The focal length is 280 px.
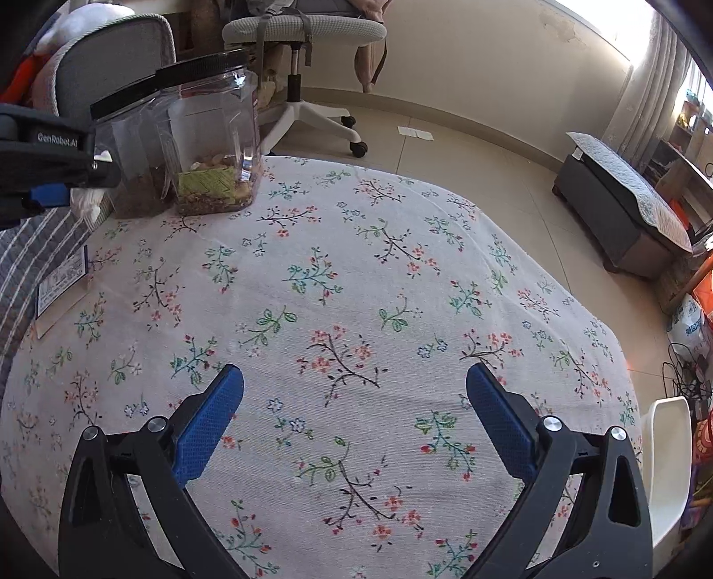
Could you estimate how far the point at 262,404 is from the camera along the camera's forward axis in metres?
0.151

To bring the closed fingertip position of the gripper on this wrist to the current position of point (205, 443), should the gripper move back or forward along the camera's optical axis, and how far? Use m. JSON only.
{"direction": "back", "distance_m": 0.060}

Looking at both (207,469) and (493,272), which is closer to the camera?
(207,469)

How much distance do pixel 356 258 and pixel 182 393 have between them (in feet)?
0.559

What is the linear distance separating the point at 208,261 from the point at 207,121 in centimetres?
12.8

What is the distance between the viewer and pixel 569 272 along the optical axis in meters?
0.685

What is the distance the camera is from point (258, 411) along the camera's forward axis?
148 millimetres

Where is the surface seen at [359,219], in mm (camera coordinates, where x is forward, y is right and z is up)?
(261, 3, 70)

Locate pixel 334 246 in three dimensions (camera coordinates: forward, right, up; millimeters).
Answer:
(236, -19, 39)

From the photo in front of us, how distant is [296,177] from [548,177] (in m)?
1.509

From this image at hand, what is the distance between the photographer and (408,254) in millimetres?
238

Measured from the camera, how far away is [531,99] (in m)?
1.022

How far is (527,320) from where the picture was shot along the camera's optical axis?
216 millimetres

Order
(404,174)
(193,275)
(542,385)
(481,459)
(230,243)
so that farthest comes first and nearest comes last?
(404,174) > (230,243) > (193,275) > (542,385) > (481,459)

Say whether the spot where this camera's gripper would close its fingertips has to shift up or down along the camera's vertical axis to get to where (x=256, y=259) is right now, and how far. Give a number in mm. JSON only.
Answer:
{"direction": "up", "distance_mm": 63}

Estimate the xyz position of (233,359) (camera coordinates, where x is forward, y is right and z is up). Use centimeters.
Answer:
(16.5, -8.1, -4.5)

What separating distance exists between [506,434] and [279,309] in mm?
163

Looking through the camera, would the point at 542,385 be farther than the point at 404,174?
No

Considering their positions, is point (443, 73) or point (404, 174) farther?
point (443, 73)

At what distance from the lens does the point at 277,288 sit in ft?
0.662

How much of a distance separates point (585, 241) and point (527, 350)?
105.5cm

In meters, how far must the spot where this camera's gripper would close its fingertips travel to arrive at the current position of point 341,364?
0.046

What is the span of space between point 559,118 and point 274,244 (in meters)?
1.774

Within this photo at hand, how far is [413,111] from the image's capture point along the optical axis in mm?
1299

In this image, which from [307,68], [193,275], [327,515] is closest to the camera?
[327,515]

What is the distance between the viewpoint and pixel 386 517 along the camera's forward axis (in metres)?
0.117

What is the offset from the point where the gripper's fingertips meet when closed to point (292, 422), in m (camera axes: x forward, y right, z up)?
(0.018, -0.040, -0.041)
